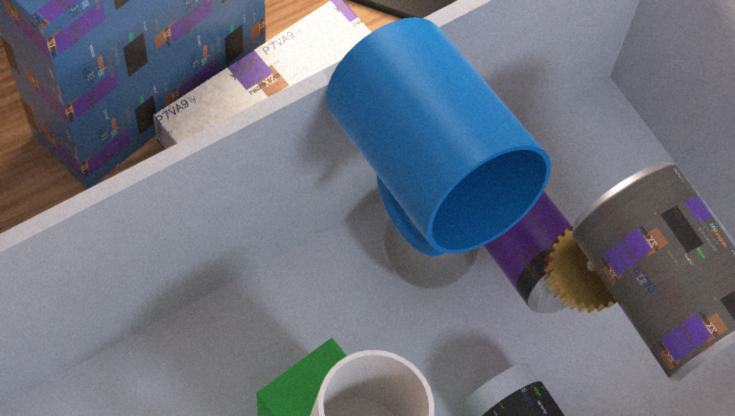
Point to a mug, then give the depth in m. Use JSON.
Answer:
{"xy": [435, 139], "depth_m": 0.831}

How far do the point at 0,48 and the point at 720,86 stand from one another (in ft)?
1.708

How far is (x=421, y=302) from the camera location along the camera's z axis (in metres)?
1.066

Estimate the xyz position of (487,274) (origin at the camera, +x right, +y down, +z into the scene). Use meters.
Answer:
(0.084, 0.047, 1.077)

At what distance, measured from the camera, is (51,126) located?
1.042m

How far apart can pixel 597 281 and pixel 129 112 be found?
1.129 feet

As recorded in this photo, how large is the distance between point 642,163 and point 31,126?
44.1 centimetres

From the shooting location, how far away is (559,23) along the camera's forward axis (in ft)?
3.301

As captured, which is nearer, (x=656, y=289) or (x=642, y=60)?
(x=656, y=289)

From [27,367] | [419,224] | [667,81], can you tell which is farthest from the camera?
[667,81]

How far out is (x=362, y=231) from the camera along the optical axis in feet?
3.564

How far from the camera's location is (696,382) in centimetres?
105.2

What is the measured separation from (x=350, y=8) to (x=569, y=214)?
231mm

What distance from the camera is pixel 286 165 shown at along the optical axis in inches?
37.42

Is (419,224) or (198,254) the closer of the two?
(419,224)

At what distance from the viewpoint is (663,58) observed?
106.1 cm

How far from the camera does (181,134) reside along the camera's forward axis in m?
1.068

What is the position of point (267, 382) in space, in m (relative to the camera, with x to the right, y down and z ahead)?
(-0.068, 0.118, 1.037)
